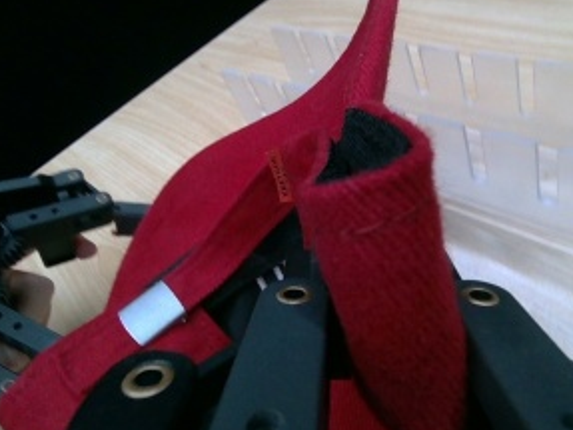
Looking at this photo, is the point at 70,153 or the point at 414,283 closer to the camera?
the point at 414,283

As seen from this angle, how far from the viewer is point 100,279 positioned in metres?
0.352

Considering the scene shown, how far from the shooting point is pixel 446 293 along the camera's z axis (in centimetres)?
6.2

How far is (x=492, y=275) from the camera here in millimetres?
235

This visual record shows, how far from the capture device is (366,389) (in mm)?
70

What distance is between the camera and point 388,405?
68 millimetres

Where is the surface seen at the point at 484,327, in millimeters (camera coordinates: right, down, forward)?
(32, 18, 68)

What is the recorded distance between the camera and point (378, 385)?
6.7 centimetres

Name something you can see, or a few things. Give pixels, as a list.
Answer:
- clear slotted plastic rack (526, 123)

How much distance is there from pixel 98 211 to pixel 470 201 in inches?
8.50

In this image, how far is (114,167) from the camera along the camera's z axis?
1.477 ft

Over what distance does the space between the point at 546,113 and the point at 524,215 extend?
0.225 ft

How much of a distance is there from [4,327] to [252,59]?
1.306 feet

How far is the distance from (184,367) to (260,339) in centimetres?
1.2

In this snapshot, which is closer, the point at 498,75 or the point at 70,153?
the point at 498,75

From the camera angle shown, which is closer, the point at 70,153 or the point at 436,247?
the point at 436,247

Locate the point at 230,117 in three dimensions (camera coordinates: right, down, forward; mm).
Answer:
(-54, -97, 437)

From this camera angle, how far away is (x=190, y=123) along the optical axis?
45.5 cm
